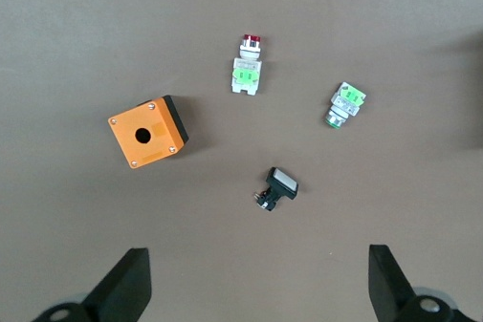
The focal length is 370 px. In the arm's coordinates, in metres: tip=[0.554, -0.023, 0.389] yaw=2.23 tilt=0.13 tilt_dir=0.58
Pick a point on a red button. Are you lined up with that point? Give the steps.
Red button: pixel (247, 68)
Where the gripper would land: (280, 100)
Offset right in the image ≈ -0.044 m
Offset up in the image ≈ 0.051 m
Image right, in the arm's axes = (cos(yaw), sin(yaw)) = (cos(2.23), sin(2.23)) = (-0.612, 0.790)
Image up, in the arm's axes = (-sin(yaw), cos(yaw)) = (-0.790, -0.612)
Move = offset right * image right + offset up * image up = -0.044 * (-0.612, 0.790) + 0.051 * (-0.790, -0.612) = (-0.013, -0.066) m
New position = tip + move = (0.554, -0.023) + (-0.013, -0.066) = (0.541, -0.089) m
Distance to move = sqrt((-0.013)^2 + (-0.066)^2) = 0.067 m
Lined up (within 0.02 m)? 0.067 >= 0.02, so no
